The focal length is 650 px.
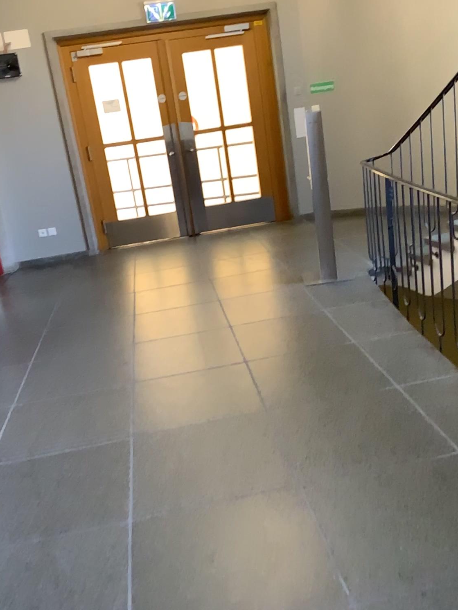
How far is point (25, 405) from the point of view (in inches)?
148

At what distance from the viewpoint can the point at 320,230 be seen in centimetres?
485

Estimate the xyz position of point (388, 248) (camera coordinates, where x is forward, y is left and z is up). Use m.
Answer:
(4.57, -1.13, 0.40)

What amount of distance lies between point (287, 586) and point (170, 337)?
257 cm

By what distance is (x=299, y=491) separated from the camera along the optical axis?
8.59 ft

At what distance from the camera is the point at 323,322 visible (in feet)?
14.3

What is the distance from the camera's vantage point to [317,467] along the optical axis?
9.07 feet

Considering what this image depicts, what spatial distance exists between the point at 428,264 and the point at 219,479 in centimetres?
176

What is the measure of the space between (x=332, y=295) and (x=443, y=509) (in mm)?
2572

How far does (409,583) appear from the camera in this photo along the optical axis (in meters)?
2.06

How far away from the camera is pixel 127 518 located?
2.60 metres

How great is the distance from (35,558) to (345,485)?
1.21 meters

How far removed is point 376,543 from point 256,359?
5.90 ft

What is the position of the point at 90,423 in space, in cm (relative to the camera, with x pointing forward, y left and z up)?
(343, 72, -62)

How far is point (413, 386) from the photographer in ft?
10.9

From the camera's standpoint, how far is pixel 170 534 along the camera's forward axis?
247cm

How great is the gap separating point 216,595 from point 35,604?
61 cm

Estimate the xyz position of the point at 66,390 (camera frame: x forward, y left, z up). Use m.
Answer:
(3.91, 0.97, -0.51)
